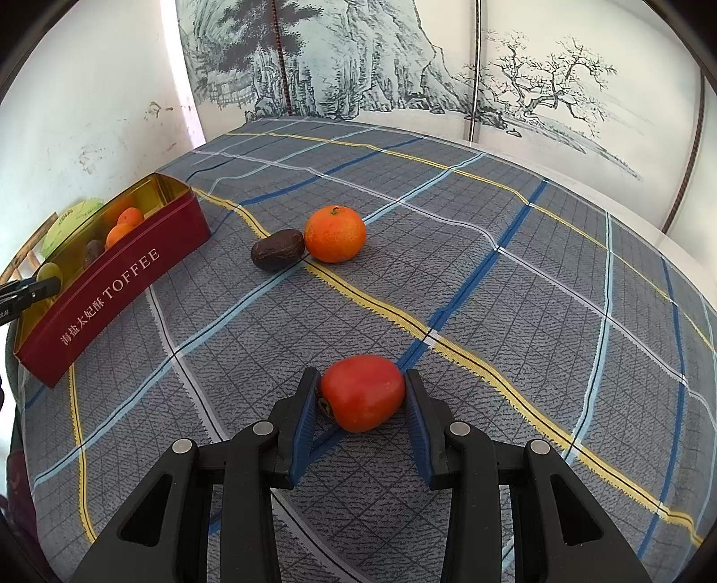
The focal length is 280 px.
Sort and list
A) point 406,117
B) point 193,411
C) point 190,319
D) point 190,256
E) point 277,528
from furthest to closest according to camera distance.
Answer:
1. point 406,117
2. point 190,256
3. point 190,319
4. point 193,411
5. point 277,528

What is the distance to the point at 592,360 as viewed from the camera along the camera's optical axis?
124 mm

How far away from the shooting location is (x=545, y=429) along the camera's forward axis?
0.10m

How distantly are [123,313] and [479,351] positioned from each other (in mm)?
264

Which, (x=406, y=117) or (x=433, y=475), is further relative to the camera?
(x=406, y=117)

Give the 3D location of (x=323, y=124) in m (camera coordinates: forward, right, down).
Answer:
(0.480, -0.073, -0.370)

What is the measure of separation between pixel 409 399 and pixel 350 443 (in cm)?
3.6

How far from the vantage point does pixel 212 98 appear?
0.68m

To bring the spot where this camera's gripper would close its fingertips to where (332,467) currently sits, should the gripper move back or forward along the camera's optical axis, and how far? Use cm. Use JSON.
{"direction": "back", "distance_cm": 2.5}

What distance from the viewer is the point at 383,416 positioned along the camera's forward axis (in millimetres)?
103

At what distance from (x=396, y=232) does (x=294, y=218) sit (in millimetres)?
91

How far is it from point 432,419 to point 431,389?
45 mm

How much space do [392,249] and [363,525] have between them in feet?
0.56

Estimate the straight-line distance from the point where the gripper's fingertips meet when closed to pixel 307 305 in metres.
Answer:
0.06

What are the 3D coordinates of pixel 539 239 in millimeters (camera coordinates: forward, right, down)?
(201, 159, -57)

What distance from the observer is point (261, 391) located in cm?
12.9

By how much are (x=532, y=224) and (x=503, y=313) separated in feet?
0.42

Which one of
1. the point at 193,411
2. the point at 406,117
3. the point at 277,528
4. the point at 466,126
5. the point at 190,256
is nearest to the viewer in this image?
the point at 277,528

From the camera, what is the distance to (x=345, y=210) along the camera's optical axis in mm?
175

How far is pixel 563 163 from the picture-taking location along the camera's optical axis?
15.17 inches

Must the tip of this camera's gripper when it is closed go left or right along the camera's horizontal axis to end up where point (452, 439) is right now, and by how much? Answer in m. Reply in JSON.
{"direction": "right", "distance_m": 0.027}

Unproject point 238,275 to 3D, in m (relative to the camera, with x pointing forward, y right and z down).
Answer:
(0.187, -0.088, -0.021)

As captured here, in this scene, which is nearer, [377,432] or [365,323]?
[377,432]

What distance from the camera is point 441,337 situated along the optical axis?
0.14 m

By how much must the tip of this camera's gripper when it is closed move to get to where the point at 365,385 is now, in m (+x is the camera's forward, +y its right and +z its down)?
(-0.027, 0.001, -0.006)

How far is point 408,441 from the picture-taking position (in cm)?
11.0

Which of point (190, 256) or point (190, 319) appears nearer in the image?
point (190, 319)
